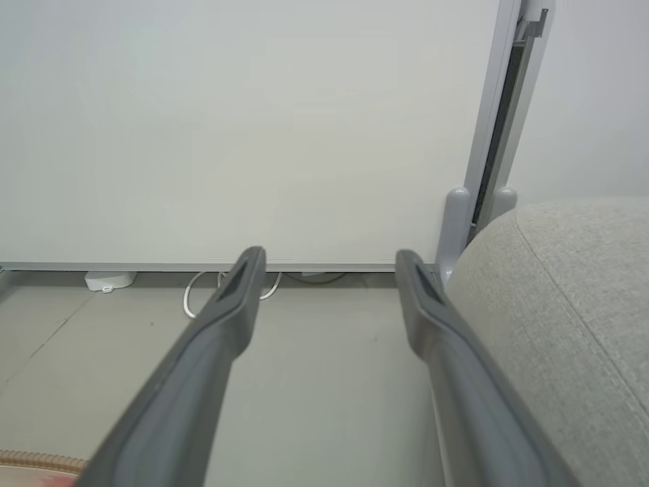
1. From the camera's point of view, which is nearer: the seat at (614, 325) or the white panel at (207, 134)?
I'd say the seat.
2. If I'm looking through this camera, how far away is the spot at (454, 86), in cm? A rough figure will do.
48 centimeters.
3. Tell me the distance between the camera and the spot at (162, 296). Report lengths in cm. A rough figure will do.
71 centimeters from the camera.
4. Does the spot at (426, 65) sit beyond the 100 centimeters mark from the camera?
no
